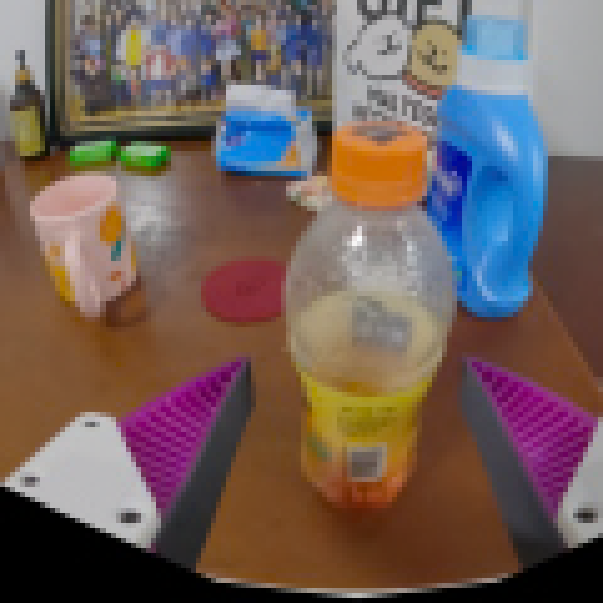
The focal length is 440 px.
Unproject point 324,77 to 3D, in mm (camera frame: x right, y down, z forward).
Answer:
(33, -385, 694)

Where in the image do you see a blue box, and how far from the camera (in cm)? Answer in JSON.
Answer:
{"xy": [263, 133], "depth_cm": 59.4}

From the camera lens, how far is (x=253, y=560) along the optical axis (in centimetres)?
22.0

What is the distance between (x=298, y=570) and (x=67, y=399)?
21.2 cm

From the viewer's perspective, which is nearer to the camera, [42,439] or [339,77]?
[42,439]

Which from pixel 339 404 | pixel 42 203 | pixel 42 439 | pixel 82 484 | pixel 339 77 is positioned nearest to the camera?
pixel 82 484

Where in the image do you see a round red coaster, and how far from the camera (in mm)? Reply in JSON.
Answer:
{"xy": [248, 288], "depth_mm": 413}

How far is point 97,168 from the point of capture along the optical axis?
0.657 m

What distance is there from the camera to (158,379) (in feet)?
1.085

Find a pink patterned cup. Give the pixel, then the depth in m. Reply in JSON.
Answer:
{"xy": [87, 243], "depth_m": 0.355}

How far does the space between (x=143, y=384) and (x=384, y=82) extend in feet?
1.525

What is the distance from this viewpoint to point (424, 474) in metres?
0.259

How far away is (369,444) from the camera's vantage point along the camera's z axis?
0.610ft

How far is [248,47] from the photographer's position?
0.665m

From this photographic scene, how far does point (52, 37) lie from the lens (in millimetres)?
627

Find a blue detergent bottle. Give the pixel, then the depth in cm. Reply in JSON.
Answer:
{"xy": [494, 168], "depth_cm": 30.6}

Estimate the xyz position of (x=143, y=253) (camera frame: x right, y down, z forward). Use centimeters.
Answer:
(-17.7, -4.5, 46.6)

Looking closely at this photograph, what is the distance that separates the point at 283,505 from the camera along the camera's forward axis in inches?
9.88

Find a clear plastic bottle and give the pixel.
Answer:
(369, 344)

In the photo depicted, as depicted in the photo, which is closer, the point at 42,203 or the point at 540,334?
the point at 540,334

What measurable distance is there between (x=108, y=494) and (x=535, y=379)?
31.6 cm

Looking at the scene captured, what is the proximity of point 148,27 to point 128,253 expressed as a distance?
50.3cm
